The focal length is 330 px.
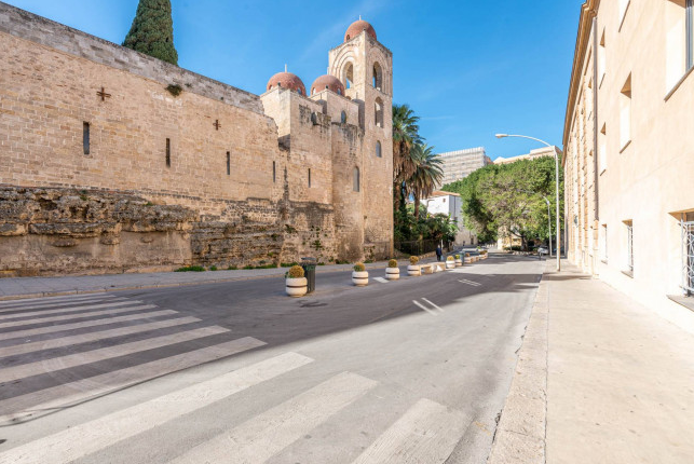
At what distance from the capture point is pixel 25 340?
5.44m

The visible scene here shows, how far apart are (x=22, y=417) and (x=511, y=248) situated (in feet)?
194

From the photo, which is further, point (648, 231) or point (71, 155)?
point (71, 155)

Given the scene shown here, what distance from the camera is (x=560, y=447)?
2.53 m

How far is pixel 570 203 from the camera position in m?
28.7

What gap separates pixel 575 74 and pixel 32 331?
2587 centimetres

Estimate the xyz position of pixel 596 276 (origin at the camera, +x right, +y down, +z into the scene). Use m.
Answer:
(10.77, 1.93, 14.22)

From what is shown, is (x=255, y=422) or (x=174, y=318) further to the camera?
(x=174, y=318)

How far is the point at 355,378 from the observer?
4.08 m

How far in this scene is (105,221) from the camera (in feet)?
51.0

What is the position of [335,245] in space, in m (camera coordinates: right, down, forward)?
(-0.99, 1.13, 27.74)

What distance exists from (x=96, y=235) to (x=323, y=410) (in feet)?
54.6

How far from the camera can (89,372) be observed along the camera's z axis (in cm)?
424

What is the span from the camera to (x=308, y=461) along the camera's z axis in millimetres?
2551

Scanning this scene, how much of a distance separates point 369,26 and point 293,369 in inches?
1548

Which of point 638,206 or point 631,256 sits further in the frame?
point 631,256

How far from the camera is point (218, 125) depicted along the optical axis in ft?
68.7

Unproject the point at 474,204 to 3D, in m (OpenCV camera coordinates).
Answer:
(19.08, -4.13, 49.31)

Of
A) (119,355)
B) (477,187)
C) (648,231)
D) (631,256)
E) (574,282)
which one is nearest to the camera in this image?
(119,355)

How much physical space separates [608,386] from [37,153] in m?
20.1

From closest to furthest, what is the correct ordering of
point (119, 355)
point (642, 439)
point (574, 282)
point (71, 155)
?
1. point (642, 439)
2. point (119, 355)
3. point (574, 282)
4. point (71, 155)

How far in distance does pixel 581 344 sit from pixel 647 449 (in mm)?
2821

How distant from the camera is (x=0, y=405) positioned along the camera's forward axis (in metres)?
3.39
